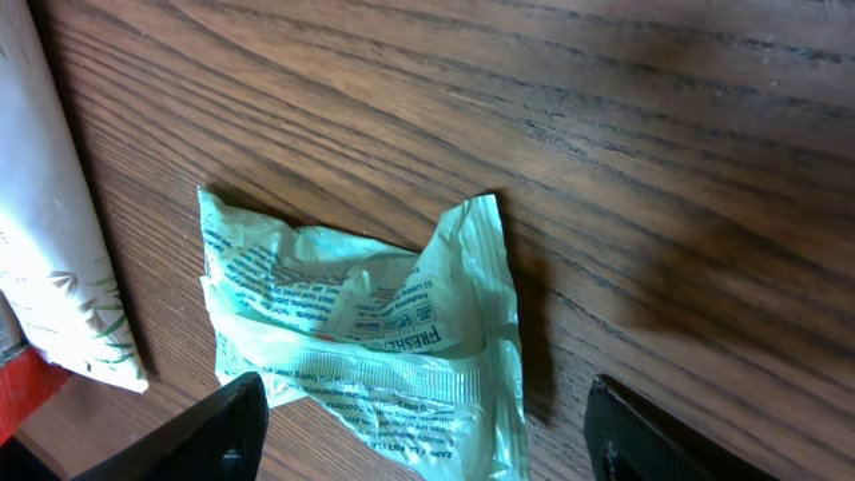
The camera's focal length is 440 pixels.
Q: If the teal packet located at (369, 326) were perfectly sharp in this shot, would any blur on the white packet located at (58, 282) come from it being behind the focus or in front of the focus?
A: behind the focus
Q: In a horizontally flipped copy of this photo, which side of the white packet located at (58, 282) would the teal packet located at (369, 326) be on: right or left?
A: left
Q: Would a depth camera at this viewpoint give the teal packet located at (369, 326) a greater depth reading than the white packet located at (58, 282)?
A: no
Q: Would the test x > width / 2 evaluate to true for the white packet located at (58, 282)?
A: no
